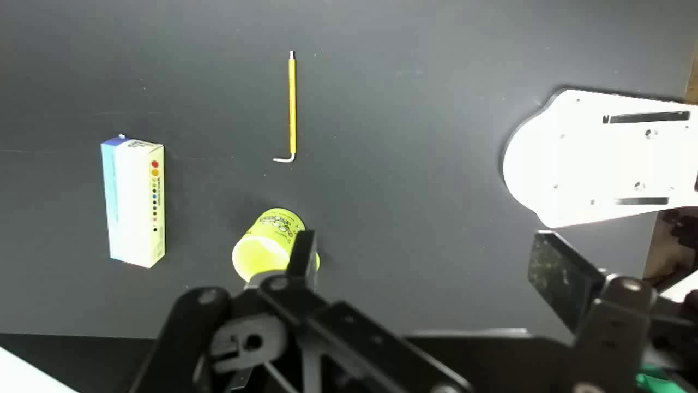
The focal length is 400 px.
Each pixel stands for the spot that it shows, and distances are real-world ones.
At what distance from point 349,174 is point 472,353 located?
521mm

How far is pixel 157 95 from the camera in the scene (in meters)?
0.59

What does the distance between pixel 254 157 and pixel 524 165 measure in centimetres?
39.4

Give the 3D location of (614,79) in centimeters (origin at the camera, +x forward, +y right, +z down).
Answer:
(50.8, 33.4, -15.1)

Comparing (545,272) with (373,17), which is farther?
(373,17)

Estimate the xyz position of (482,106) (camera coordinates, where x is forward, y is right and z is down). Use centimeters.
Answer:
(54.2, 17.7, -12.4)

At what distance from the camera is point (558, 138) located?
53.7cm

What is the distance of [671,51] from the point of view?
487mm

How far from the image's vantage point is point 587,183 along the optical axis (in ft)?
1.82

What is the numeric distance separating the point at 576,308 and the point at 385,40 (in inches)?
18.20

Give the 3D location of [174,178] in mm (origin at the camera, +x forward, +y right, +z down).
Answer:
(646, -286, -32)

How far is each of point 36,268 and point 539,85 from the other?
92.2cm

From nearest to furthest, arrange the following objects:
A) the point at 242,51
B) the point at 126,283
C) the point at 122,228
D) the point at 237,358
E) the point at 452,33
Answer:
the point at 237,358, the point at 452,33, the point at 242,51, the point at 122,228, the point at 126,283

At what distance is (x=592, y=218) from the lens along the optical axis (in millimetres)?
575

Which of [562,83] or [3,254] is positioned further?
[3,254]

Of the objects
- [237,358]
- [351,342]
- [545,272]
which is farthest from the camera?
[545,272]

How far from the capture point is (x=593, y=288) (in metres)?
0.12

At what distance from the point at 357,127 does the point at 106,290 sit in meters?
0.58

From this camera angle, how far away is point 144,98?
23.52 inches

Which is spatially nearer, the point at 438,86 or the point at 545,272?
the point at 545,272

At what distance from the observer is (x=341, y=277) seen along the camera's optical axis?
682 millimetres

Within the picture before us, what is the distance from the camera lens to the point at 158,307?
76.4 centimetres

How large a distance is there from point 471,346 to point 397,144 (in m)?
0.50
